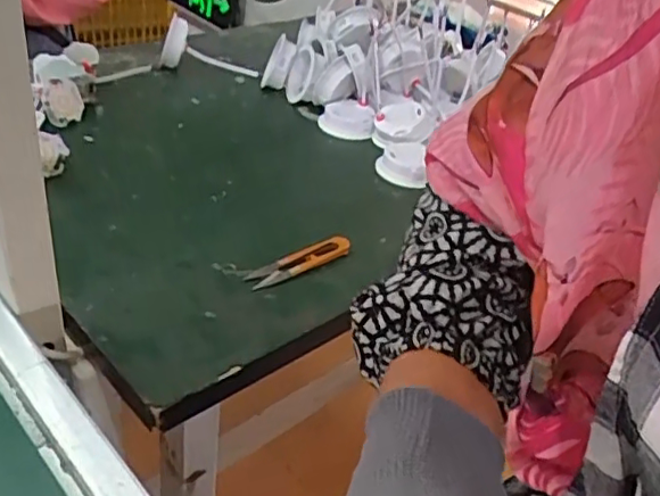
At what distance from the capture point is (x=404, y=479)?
0.225 m

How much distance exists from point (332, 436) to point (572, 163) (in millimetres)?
1038

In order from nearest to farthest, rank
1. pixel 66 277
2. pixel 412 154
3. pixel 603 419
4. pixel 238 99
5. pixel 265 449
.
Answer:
pixel 603 419, pixel 66 277, pixel 412 154, pixel 238 99, pixel 265 449

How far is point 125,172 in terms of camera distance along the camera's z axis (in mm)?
674

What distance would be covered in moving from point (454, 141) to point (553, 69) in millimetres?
111

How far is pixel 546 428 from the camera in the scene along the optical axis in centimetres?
36.4

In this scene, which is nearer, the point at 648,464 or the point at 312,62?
the point at 648,464

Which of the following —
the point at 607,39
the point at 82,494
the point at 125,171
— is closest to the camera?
the point at 607,39

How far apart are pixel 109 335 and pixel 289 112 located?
0.511 m

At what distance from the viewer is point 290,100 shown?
94.0 centimetres

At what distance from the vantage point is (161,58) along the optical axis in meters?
0.947

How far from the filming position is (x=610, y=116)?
0.255 metres

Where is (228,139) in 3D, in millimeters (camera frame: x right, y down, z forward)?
(-124, -132, 815)

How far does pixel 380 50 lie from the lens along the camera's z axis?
0.908 metres

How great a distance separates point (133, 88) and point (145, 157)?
0.678ft

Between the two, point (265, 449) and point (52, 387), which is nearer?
point (52, 387)

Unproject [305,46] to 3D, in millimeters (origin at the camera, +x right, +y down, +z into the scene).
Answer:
(-35, -292, 968)

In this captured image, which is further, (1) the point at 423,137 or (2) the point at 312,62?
(2) the point at 312,62

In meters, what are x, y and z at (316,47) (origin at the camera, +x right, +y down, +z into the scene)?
(-0.019, -0.291, 0.971)

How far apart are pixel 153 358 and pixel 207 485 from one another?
8.40 inches

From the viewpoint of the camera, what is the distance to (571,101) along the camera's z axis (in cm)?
26.3

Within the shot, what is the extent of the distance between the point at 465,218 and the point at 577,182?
0.115m

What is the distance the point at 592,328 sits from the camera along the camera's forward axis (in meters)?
0.329
